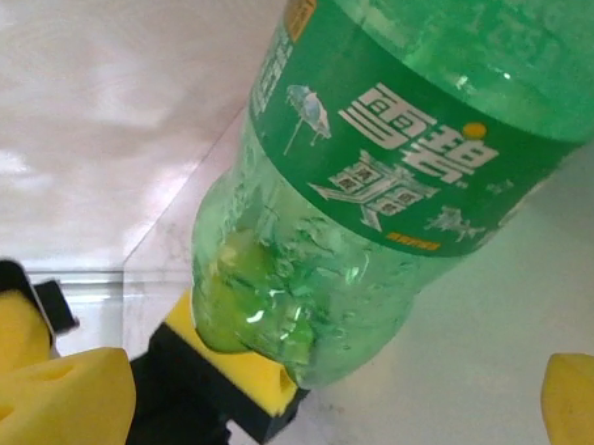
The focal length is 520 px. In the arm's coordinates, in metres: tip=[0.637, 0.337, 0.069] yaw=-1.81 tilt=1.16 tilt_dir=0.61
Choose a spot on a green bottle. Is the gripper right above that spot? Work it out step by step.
Green bottle: pixel (458, 45)
Spot straight below the gripper: (519, 363)
Error right in the image ≈ 0.035 m, after correcting for the viewing angle (in raw pixels, the point is left of the landing spot)
Error up in the image ≈ 0.051 m
Image right, in the arm's axes = (cos(yaw), sin(yaw)) = (cos(-1.81), sin(-1.81)) = (-0.237, -0.972)
Image up, in the arm's axes = (-sin(yaw), cos(yaw)) = (0.972, -0.237)
Move = error right · image right + error up · image up = 0.035 · (-0.237, -0.972) + 0.051 · (0.972, -0.237) = (0.041, -0.046) m
Goal = tip + move = (0.637, 0.337) + (0.041, -0.046) = (0.678, 0.291) m
Length of the move = √(0.041² + (-0.046)²) = 0.062 m
Lined up (within 0.02 m)? 0.062 ≥ 0.02, so no
